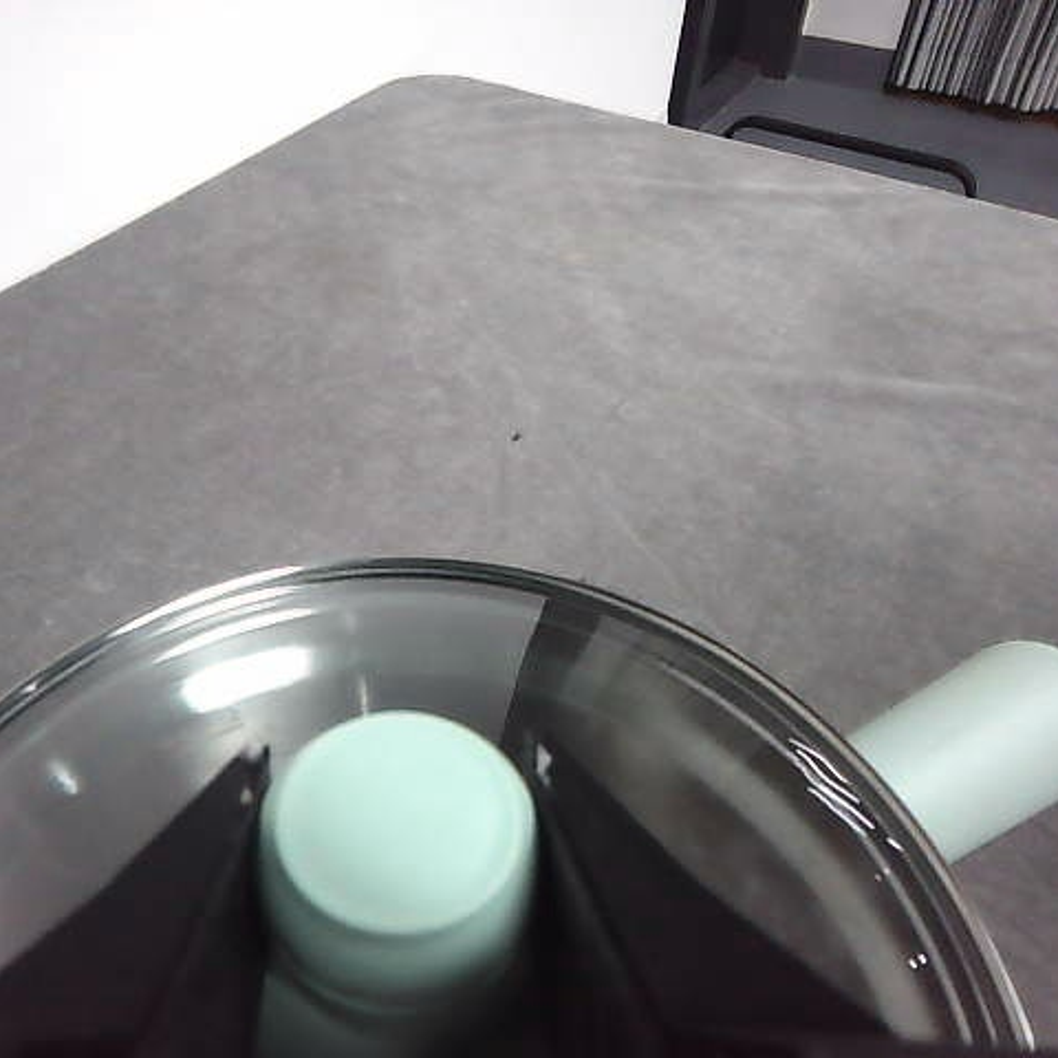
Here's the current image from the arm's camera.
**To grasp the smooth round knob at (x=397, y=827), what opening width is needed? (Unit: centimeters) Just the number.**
2.8

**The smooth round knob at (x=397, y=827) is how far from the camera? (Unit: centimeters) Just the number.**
10.4

